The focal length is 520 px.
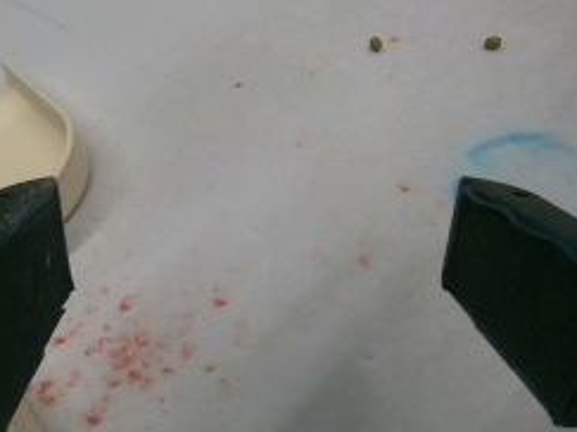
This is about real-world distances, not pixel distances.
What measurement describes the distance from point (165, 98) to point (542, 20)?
14.6 centimetres

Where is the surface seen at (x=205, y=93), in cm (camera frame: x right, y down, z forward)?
(-3.5, -5.0, 21.4)

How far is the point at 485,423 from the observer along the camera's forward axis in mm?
127

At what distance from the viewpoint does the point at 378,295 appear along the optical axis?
0.151 m

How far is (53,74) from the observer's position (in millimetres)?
243

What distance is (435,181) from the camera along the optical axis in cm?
16.9

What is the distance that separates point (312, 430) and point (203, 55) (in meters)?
0.164

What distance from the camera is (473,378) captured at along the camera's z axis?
0.438ft

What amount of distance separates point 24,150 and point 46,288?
0.146m

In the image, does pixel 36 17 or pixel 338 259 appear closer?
pixel 338 259

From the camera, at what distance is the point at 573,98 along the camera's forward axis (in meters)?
0.178

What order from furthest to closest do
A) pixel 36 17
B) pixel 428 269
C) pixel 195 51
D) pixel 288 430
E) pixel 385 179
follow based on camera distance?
1. pixel 36 17
2. pixel 195 51
3. pixel 385 179
4. pixel 428 269
5. pixel 288 430

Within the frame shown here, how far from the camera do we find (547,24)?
0.199 metres

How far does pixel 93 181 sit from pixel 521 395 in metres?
0.159

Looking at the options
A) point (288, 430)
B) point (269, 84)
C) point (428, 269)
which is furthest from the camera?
point (269, 84)

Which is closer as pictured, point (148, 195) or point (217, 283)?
point (217, 283)

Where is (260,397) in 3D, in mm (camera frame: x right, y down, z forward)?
(-8, 50, 139)

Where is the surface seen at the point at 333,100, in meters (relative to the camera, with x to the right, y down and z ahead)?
(0.016, -0.043, 0.198)

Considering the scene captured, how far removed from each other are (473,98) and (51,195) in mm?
146

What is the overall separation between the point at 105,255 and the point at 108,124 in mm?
66

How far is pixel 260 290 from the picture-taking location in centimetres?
15.8

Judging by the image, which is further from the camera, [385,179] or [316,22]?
[316,22]

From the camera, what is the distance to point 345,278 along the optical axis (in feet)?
0.509
